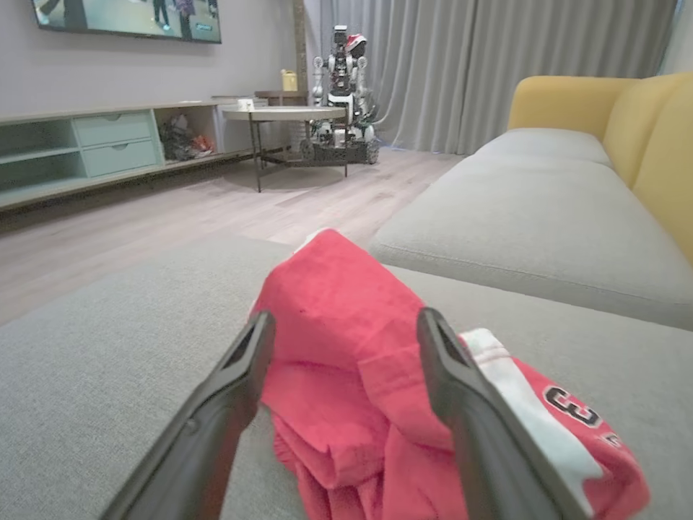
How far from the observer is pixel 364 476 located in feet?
0.575

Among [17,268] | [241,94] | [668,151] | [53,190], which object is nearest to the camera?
[668,151]

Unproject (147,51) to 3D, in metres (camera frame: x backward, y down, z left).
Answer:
(-2.319, -1.326, 1.268)

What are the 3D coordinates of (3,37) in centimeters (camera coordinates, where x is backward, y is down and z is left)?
(-168.7, -108.1, 166.1)

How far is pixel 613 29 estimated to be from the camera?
2.813 m

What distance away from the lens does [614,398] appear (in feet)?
0.847

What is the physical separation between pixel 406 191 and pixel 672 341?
2.045 meters

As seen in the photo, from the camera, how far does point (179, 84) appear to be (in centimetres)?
254.0

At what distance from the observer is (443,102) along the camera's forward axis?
359.2cm

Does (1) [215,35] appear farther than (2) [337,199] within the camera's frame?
Yes

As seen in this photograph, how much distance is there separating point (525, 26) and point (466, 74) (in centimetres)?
56.5

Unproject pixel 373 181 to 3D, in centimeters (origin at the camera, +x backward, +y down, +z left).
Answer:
(-257.1, -54.6, -18.9)

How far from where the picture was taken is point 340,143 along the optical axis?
10.039 feet

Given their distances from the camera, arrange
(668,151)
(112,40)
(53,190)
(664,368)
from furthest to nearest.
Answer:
(112,40), (53,190), (668,151), (664,368)

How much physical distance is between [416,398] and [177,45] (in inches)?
118.54

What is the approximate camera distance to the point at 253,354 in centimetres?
9.0

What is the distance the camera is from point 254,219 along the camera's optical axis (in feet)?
5.972

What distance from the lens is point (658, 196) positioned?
96.5 centimetres

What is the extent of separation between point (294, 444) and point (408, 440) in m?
0.066

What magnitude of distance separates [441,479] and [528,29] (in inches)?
151.13

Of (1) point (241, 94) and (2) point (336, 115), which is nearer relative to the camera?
(2) point (336, 115)

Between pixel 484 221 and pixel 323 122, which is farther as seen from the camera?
pixel 323 122

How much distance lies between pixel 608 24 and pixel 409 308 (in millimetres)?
3732
